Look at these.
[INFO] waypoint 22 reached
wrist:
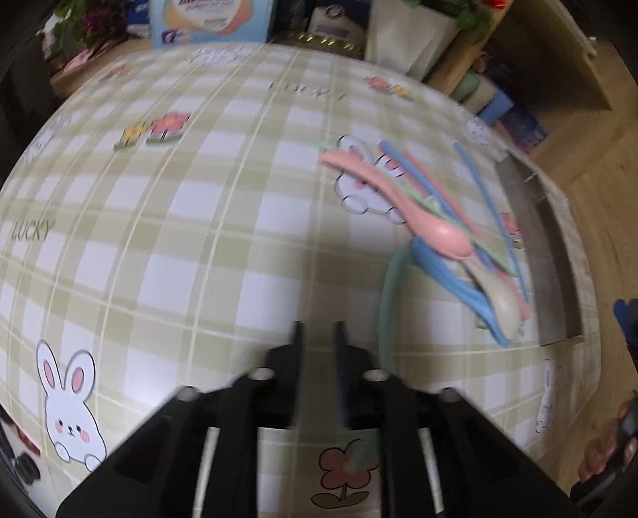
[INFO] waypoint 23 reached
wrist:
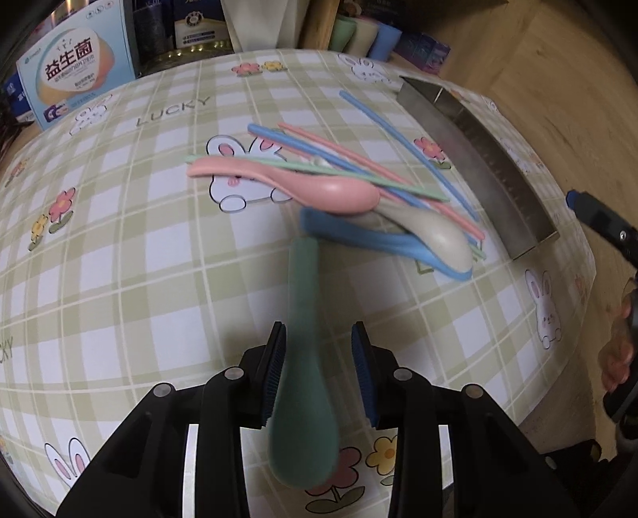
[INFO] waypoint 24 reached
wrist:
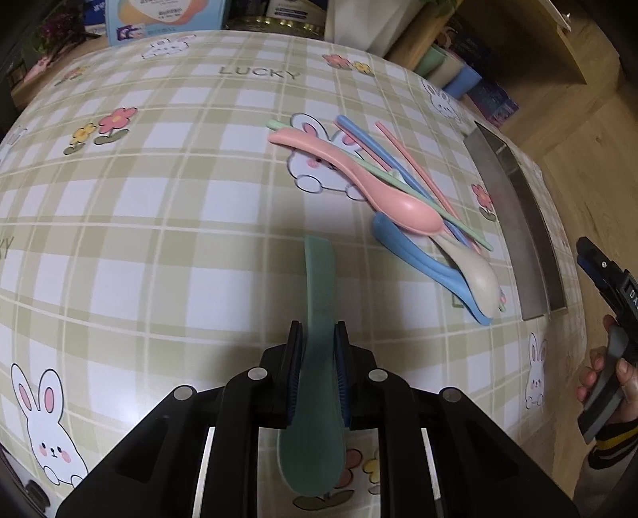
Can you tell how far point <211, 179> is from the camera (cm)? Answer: It's about 14.7 centimeters away.
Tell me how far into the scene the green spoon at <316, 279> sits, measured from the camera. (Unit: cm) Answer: It's 14.1 centimeters away.
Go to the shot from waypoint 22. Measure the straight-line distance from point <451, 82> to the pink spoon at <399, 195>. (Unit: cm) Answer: My estimate is 35.9 centimeters.
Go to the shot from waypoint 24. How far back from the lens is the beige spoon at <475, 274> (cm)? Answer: Roughly 15.9 centimeters from the viewpoint.
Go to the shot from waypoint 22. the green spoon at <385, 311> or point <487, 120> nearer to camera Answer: The green spoon at <385, 311> is the nearer one.
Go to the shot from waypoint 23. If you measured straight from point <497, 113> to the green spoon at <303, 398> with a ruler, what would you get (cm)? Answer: They're about 78.0 centimeters apart.
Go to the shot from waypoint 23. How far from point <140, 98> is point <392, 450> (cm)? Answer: 45.9 centimeters
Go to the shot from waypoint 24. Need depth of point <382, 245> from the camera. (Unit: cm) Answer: Roughly 16.9 centimeters from the viewpoint.
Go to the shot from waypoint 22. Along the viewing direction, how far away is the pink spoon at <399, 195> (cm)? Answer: Estimated at 17.7 centimeters.
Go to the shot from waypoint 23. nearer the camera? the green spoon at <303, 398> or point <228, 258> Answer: The green spoon at <303, 398> sits closer.
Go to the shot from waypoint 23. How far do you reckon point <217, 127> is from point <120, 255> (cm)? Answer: Somewhere around 14.9 centimeters.
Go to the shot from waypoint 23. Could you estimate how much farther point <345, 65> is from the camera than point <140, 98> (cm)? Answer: 9.8 centimeters more distance.
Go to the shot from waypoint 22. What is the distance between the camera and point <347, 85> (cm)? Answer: Somewhere near 26.6 centimeters.
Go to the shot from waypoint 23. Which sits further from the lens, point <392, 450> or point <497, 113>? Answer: The farther one is point <497, 113>.
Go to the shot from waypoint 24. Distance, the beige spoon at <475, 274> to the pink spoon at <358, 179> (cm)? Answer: Straight line: 11.3 centimeters.
